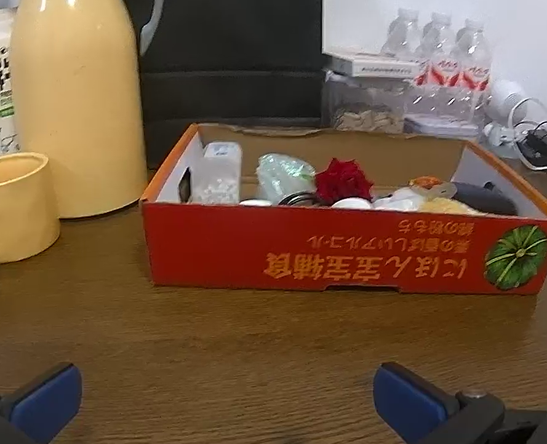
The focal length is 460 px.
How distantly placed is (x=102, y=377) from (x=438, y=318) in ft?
0.76

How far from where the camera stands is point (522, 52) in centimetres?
72.3

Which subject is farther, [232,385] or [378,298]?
[378,298]

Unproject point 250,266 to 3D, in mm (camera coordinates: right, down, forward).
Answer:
(-17, 32, 328)

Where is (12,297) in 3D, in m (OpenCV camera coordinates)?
(-0.205, 0.058, 0.318)

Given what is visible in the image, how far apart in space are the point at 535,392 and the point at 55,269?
14.89 inches

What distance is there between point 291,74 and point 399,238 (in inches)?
13.04

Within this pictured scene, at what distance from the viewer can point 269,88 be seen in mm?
575

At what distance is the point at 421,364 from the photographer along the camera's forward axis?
10.63 inches

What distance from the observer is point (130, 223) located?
0.44m

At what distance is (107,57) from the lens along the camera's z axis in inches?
16.09

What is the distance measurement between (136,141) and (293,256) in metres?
0.25

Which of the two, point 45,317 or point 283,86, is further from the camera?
point 283,86

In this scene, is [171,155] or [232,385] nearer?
[232,385]

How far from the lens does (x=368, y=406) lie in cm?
23.9

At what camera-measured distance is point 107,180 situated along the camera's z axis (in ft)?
1.46

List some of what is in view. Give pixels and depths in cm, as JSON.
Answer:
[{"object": "mug", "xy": [7, 218], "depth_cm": 34.7}, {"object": "table", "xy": [232, 335], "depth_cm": 29.3}]

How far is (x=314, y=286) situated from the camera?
336 mm
